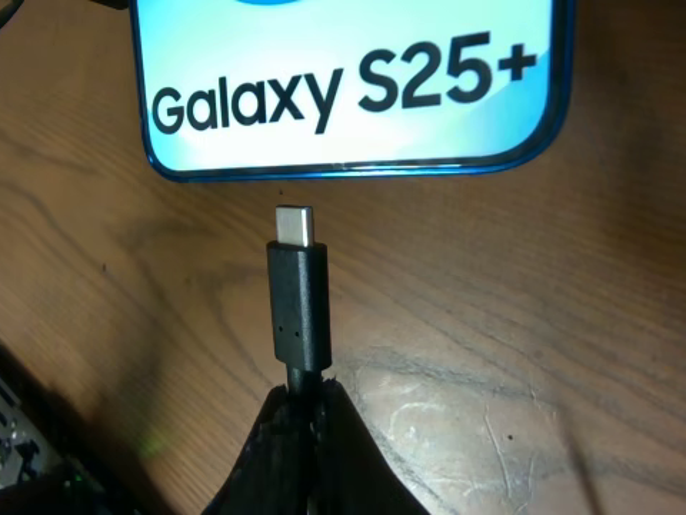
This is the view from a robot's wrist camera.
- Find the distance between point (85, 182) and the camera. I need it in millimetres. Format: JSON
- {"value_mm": 381}
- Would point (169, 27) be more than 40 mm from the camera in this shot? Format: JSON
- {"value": true}
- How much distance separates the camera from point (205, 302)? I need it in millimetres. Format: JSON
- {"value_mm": 313}
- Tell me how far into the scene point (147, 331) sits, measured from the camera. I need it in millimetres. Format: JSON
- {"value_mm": 336}
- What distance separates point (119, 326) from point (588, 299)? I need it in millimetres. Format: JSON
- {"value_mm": 316}
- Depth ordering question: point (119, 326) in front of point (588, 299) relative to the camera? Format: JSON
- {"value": false}
